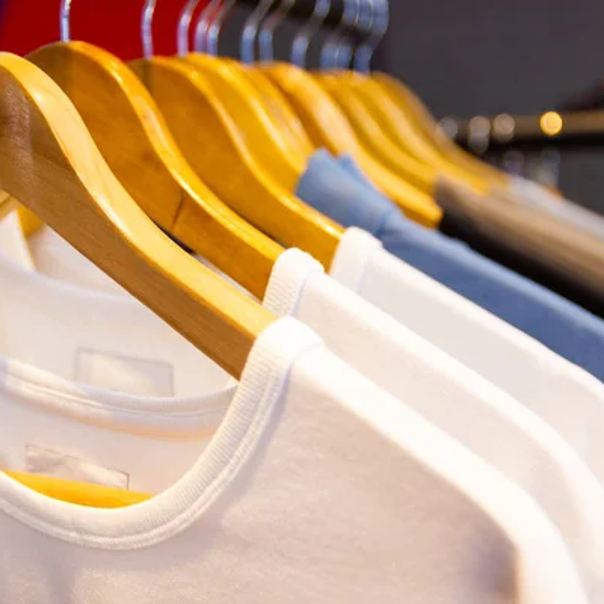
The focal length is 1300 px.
Question: The light wood hanger at (154, 163) is how far from the camera? Round it.
Answer: 60 cm

Question: From where the camera stands, is the yellow wooden hanger at (434, 130) or the clothing tag at (71, 468) closer?
Answer: the clothing tag

Question: Work out how far the spot at (409, 471) is from the camera's viewpoint. Round it.
Answer: 47 cm

Question: If you measured from the camera, would the spot at (547, 313) or the spot at (422, 2) be closer?
Answer: the spot at (547, 313)

Question: Please report the distance between the lens and the spot at (402, 44). Round it.
Answer: 159 cm

